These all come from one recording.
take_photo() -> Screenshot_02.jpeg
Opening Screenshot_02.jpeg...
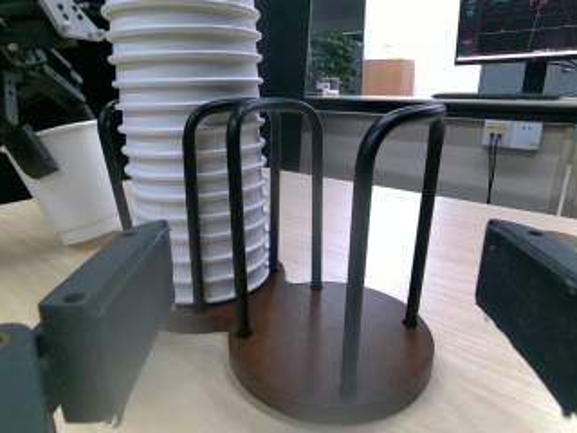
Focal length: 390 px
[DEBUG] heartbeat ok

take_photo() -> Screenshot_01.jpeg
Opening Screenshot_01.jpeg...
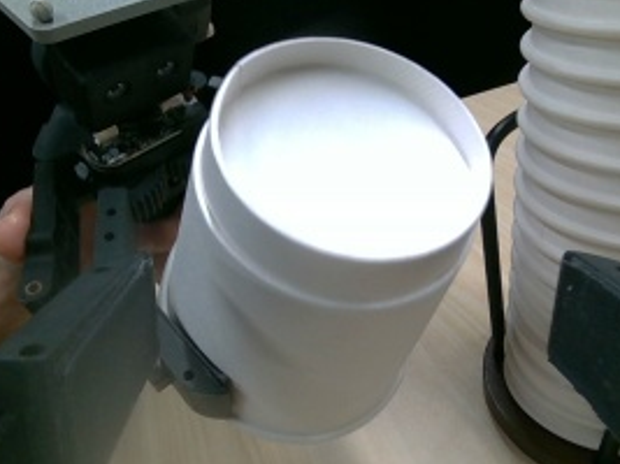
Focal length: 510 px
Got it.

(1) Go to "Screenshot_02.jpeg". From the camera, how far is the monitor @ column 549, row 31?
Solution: 1469 millimetres
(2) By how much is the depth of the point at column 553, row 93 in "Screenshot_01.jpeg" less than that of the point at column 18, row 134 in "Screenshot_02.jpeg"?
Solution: 144 millimetres
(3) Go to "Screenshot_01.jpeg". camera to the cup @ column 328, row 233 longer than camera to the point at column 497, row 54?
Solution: nope
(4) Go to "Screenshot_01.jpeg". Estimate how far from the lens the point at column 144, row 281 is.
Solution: 88 millimetres
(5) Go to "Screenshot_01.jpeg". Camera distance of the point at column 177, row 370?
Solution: 135 millimetres
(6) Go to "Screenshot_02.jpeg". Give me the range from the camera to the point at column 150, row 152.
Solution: 208 millimetres
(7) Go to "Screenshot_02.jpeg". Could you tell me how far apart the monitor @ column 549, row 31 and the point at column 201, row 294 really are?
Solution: 1786 millimetres
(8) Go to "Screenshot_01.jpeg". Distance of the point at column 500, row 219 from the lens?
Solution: 365 millimetres
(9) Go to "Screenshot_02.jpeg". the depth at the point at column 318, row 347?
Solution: 197 millimetres
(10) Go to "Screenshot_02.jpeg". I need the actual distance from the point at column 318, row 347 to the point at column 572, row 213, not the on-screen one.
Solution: 1401 millimetres
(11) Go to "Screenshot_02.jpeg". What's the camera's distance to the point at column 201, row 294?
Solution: 225 millimetres
